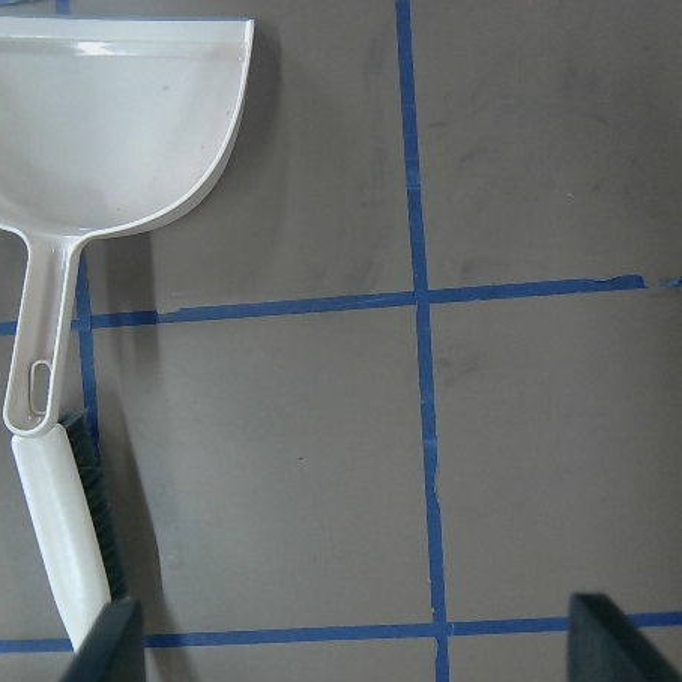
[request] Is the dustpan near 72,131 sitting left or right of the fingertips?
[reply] left
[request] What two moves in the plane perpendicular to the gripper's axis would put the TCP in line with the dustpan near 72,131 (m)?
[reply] It's 0.178 meters to the left and 0.191 meters up in the gripper's frame.
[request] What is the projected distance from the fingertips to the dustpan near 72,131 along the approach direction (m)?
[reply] 0.359 meters in the pointing direction.
